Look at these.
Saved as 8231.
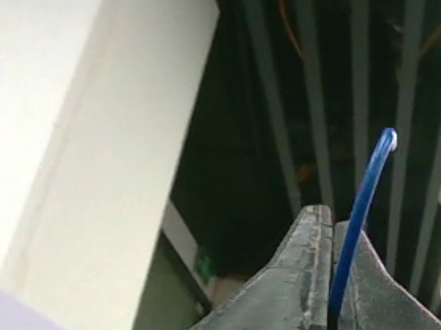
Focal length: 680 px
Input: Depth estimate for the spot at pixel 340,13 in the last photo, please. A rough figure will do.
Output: Looks like 7 feet.
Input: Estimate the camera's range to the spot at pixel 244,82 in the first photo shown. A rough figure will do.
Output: About 8 feet from the camera.
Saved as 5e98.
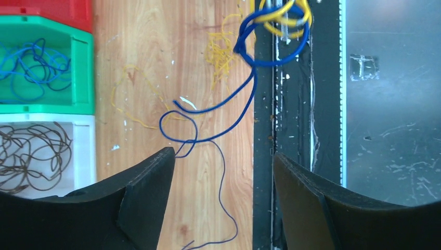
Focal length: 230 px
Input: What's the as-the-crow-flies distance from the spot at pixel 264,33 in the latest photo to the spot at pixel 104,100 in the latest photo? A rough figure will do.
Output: Roughly 1 foot.
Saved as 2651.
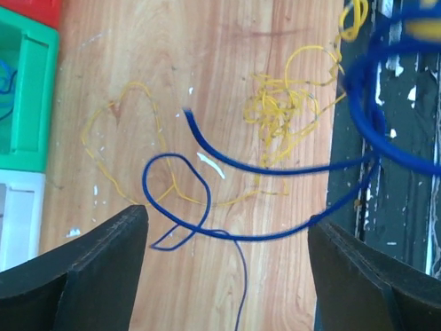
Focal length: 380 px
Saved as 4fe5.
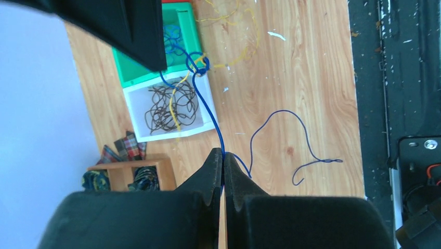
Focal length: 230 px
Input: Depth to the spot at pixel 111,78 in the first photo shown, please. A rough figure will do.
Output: 4 feet.
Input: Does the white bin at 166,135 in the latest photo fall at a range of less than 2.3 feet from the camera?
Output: Yes.
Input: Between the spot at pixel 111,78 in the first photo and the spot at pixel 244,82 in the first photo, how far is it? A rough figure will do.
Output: They're about 4 feet apart.
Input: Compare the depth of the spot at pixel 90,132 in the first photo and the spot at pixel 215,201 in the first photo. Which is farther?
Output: Probably the spot at pixel 215,201 in the first photo.
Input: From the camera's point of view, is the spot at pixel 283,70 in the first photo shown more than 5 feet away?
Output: Yes.
